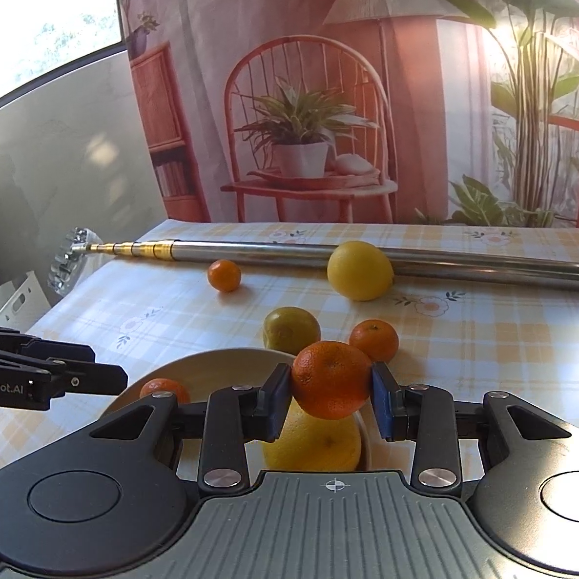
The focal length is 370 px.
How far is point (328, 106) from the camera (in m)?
0.70
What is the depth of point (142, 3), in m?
0.67
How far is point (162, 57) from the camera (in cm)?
75.1
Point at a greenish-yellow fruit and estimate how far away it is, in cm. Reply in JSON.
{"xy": [292, 328], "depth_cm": 26.9}
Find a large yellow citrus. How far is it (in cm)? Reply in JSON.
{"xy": [360, 271], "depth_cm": 32.4}
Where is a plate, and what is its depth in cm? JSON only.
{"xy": [205, 372], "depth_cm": 26.5}
